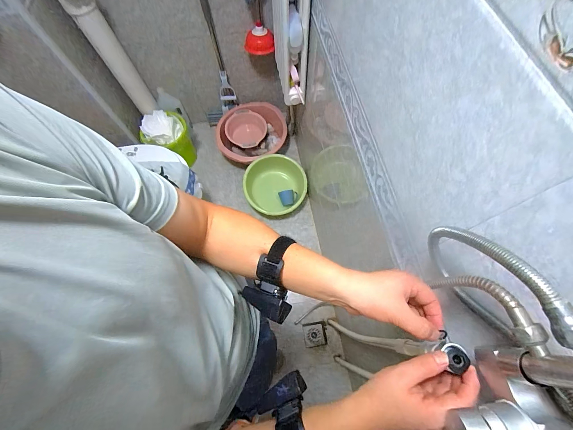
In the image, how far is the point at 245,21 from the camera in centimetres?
150.9

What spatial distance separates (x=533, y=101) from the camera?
8.78 inches

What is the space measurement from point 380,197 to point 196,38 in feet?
5.26

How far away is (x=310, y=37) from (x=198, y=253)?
0.96 metres

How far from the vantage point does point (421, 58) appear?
351 millimetres

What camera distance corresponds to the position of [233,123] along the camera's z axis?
1710 mm

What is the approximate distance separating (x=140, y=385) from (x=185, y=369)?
0.08 meters

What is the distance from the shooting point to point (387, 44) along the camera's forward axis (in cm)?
43.1

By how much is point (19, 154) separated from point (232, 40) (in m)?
1.84

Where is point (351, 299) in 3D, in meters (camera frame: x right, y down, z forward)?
(0.077, 0.101, 0.301)

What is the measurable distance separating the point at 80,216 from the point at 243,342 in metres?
0.32

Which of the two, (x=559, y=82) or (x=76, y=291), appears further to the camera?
(x=559, y=82)

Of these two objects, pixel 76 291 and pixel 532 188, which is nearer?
pixel 76 291

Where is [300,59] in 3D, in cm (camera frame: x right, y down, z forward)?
(5.8, -65.6, 106.7)

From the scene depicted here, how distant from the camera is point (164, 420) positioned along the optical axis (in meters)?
0.24

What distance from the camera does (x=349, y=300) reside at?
0.993ft

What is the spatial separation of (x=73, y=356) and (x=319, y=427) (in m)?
0.28

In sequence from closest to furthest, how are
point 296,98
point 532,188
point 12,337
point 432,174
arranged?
point 12,337, point 532,188, point 432,174, point 296,98

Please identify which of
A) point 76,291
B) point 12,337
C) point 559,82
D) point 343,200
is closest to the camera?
point 12,337

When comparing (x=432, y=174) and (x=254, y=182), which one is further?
(x=254, y=182)

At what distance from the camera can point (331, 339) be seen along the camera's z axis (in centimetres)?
122.6

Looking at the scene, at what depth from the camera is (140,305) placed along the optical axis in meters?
0.22

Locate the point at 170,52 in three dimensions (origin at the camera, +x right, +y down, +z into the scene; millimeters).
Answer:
(-719, -1010, 1571)
